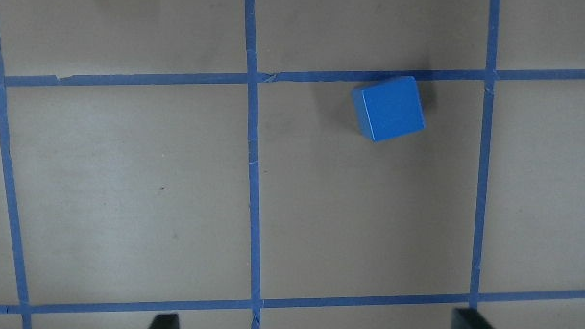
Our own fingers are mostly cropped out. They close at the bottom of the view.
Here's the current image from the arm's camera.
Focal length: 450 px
Lining the jaws up with the blue block requires a translation of 9 centimeters right and 7 centimeters up.
For the fingertips to be even with the blue block, the arm must advance 25 centimeters.
